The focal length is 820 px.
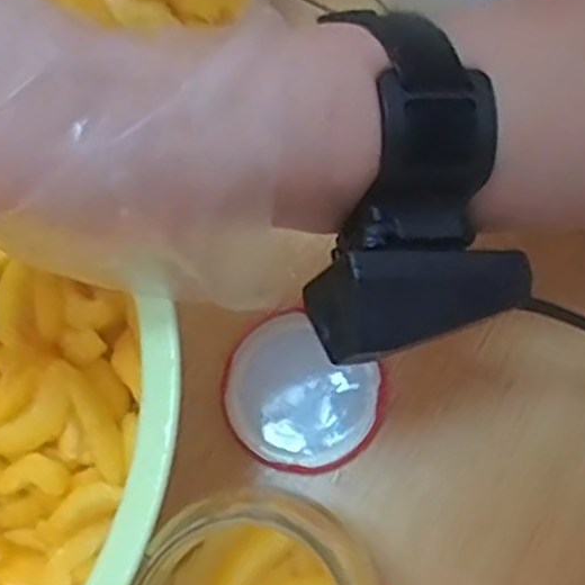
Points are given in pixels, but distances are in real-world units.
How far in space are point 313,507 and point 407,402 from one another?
62 mm

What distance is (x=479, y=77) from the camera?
0.784ft

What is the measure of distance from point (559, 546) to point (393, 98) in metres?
0.22

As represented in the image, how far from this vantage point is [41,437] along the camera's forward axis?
338mm

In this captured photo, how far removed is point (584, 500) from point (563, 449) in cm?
2.3

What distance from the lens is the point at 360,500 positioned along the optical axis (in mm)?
360

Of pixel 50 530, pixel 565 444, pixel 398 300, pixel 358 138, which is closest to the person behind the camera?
pixel 358 138

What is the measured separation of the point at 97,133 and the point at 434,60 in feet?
0.33

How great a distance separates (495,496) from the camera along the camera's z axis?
360mm

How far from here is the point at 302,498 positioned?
36.1 centimetres

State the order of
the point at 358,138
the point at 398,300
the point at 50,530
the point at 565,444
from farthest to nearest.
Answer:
1. the point at 565,444
2. the point at 50,530
3. the point at 398,300
4. the point at 358,138

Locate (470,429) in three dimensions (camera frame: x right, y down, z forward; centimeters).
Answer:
(7.9, 6.0, 36.1)

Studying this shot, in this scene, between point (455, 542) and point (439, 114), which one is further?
point (455, 542)

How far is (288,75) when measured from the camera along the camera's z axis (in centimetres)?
22.4

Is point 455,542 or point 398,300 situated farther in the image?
point 455,542

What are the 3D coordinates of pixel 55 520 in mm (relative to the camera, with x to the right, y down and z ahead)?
(-90, 87, 321)

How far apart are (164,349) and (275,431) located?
0.412 feet

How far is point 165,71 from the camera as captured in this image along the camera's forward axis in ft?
0.68

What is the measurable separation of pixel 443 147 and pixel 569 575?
213mm

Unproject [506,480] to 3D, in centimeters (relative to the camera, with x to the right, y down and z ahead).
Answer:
(9.4, 8.2, 36.0)

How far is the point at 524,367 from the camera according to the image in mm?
355

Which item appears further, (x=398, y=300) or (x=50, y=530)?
(x=50, y=530)

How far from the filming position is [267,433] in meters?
0.36
